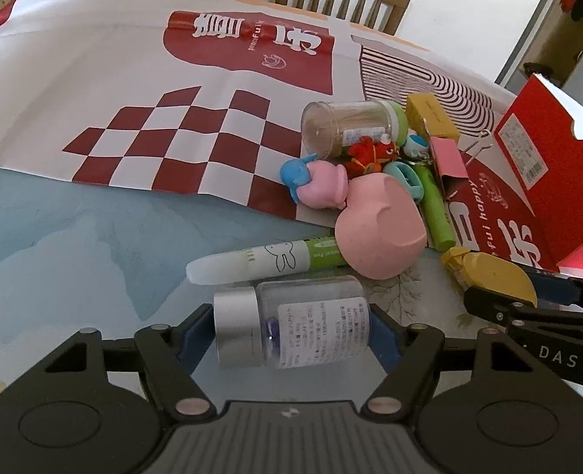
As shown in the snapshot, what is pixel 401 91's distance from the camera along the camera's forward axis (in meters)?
0.354

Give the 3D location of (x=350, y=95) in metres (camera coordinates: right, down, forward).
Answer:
(0.063, -0.151, 0.323)

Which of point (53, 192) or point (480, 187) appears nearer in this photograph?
point (53, 192)

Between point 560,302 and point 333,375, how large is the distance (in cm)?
18.1

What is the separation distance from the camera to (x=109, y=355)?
3.31 inches

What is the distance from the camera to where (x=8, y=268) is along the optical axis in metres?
0.148

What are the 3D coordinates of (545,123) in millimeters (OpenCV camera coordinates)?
(291, -127, 273)

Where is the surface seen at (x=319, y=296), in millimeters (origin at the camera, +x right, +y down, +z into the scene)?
(12, 25, 134)

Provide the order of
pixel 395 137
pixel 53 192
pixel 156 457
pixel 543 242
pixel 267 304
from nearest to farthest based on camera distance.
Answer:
pixel 156 457, pixel 267 304, pixel 53 192, pixel 395 137, pixel 543 242

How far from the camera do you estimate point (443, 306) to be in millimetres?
203

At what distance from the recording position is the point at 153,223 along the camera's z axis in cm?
19.2

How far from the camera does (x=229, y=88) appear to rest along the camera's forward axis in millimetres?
274

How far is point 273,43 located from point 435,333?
1.246 feet

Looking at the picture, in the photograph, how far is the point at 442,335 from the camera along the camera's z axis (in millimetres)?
94

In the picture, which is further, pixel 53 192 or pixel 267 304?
pixel 53 192

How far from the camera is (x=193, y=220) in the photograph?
199mm

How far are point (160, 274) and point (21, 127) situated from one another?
0.209 meters

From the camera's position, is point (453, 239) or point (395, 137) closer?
point (453, 239)

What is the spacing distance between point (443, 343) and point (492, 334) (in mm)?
17

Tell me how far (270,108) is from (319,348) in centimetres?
21.5

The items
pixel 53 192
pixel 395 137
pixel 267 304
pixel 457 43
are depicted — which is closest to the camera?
pixel 267 304

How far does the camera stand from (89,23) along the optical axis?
0.326 m

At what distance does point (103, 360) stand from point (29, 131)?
0.255 meters
